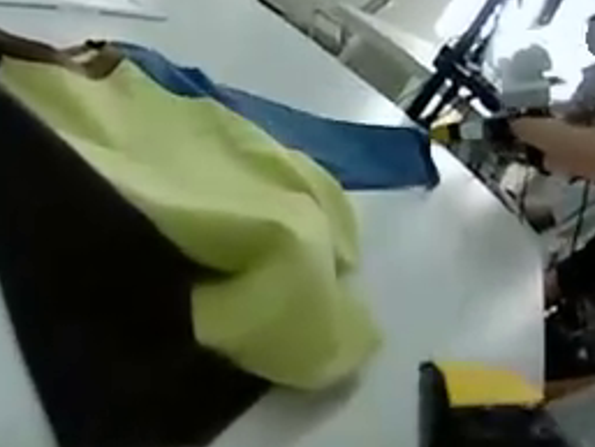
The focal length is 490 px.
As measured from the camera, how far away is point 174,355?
187 mm

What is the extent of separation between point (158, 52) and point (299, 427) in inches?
14.56

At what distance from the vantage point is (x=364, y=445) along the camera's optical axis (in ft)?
0.758

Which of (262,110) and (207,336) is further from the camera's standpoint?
(262,110)

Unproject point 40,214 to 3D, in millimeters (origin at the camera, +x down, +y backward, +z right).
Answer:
(-2, -183, -106)

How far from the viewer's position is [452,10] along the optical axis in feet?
14.832

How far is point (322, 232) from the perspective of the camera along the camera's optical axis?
0.739 feet

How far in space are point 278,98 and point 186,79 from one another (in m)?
0.152

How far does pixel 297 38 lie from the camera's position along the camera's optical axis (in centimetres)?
86.8

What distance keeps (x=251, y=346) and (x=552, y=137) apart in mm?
475

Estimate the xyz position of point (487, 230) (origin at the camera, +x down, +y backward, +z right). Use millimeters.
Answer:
(16, -643, 266)

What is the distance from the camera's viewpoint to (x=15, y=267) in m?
0.173

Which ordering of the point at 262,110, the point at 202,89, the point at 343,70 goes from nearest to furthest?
the point at 202,89, the point at 262,110, the point at 343,70

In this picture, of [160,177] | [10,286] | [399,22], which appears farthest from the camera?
[399,22]

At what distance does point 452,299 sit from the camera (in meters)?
0.413

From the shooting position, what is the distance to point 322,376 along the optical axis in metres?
0.202

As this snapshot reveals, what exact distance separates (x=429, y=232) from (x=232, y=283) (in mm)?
338

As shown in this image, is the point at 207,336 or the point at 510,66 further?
the point at 510,66

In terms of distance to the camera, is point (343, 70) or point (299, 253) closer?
point (299, 253)

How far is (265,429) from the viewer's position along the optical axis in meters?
0.203

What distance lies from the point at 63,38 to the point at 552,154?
53.2 centimetres

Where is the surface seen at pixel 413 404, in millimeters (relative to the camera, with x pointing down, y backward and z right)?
(109, -278, 75)

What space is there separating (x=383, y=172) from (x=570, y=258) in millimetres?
813
